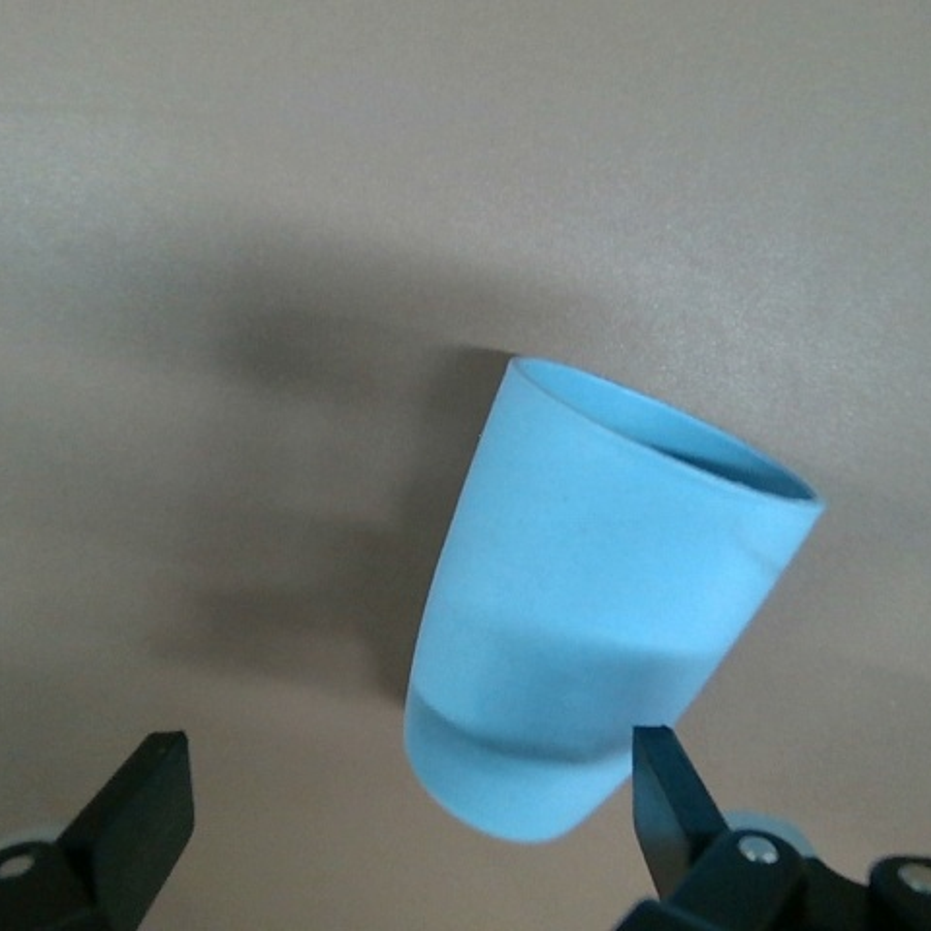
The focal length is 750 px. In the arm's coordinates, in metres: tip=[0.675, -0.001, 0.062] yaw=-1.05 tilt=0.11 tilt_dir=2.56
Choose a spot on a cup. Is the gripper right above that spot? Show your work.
Cup: pixel (584, 604)
Spot straight below the gripper: (423, 706)
Gap right in the picture: about 0.037 m
Gap up in the picture: about 0.034 m
Picture right, in the arm's axes = (cos(yaw), sin(yaw)) = (cos(-1.05), sin(-1.05)) = (0.498, -0.867)
Picture up, in the arm's axes = (-sin(yaw), cos(yaw)) = (0.867, 0.498)
Move = gap right * picture right + gap up * picture up = 0.037 * (0.498, -0.867) + 0.034 * (0.867, 0.498) = (0.048, -0.015) m
New position = tip + move = (0.675, -0.001) + (0.048, -0.015) = (0.723, -0.016) m
Distance to move = sqrt(0.048^2 + (-0.015)^2) = 0.050 m
Lined up (within 0.02 m)? 0.050 >= 0.02, so no
